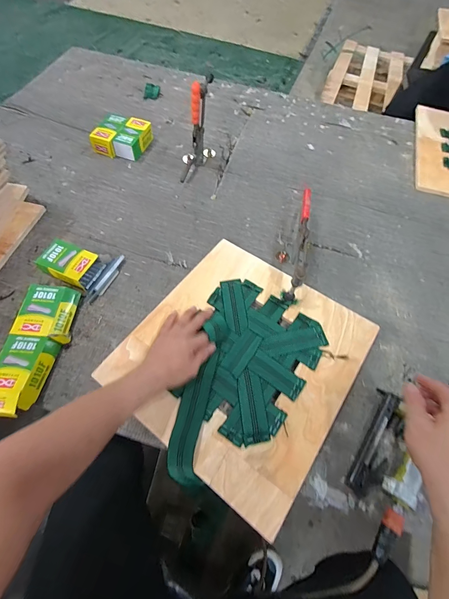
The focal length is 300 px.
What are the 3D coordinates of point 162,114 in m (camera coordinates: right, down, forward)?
(-0.205, -0.609, 0.973)

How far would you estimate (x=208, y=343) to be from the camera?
56.5 cm

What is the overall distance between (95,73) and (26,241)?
771mm

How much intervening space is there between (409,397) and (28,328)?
0.659m

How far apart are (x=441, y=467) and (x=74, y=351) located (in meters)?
0.609

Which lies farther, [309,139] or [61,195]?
[309,139]

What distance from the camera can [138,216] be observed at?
756 millimetres

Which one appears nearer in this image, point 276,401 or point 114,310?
point 276,401

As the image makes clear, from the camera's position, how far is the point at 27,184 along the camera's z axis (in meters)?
0.778

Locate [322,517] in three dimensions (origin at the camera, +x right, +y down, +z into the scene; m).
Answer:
(0.297, 0.662, 0.895)

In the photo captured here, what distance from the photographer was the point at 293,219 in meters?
0.783

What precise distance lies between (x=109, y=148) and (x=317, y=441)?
890 mm

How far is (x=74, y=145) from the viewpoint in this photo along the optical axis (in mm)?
879

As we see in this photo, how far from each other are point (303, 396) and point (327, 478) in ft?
0.440

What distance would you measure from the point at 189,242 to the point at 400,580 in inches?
28.91

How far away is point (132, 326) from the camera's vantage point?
609 mm

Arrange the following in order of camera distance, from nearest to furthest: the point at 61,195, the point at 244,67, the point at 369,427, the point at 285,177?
the point at 369,427
the point at 61,195
the point at 285,177
the point at 244,67

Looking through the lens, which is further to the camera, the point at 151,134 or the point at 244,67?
the point at 244,67

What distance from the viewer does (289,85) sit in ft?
6.810

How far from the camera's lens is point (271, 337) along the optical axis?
0.601 metres

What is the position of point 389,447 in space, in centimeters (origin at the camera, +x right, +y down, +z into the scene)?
(29.5, 26.3, 52.6)

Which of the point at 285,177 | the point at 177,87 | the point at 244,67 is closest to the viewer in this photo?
the point at 285,177

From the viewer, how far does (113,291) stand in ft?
2.120
